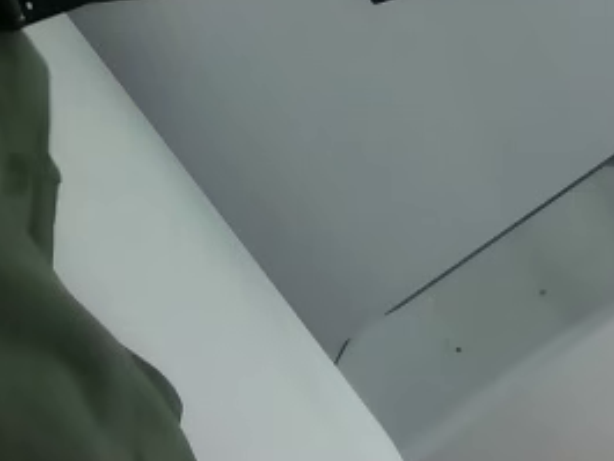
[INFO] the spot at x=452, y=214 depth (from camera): 841 mm
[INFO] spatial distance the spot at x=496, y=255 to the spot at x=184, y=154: 1365 mm
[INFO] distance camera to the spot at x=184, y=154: 831 mm
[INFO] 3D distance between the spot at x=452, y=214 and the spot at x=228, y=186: 133 mm
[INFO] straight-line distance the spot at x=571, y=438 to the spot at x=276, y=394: 2134 mm
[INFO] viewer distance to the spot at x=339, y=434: 735 mm
